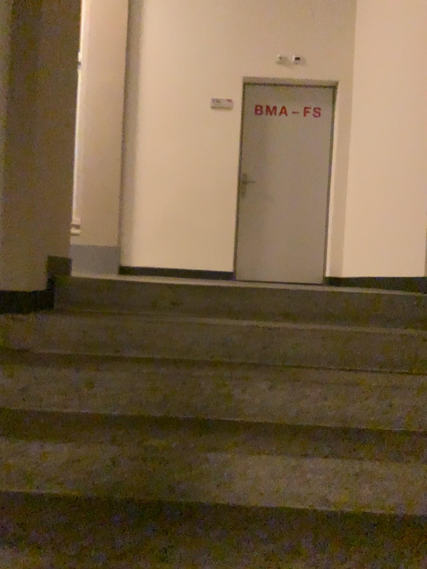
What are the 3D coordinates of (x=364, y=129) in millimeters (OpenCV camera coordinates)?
(1319, -1296, 4152)

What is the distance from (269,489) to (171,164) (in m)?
3.81

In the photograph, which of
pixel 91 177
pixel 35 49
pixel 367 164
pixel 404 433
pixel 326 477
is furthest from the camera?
pixel 91 177

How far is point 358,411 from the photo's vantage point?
1706mm

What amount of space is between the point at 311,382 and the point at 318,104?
152 inches

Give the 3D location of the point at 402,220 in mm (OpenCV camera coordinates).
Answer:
(1305, -400, 3289)

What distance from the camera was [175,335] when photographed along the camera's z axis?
2096mm

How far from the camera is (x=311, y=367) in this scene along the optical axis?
1913mm

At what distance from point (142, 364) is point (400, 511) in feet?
3.36

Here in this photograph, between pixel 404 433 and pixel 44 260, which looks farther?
pixel 44 260

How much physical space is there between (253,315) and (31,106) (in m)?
1.35

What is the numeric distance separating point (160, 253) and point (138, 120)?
4.38 feet

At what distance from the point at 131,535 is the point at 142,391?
56 centimetres

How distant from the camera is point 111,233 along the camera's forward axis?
15.6 feet

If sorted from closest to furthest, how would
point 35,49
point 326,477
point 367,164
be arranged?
point 326,477 < point 35,49 < point 367,164

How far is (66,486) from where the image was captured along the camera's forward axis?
1.43 meters

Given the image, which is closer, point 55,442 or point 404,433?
point 55,442

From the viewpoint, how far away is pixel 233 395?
171 centimetres

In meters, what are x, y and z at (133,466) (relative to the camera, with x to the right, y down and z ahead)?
(-0.24, 0.57, 1.45)

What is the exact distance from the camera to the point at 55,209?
221 centimetres

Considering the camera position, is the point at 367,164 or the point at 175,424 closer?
the point at 175,424

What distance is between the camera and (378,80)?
3863 mm

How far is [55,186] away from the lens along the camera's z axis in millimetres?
2197
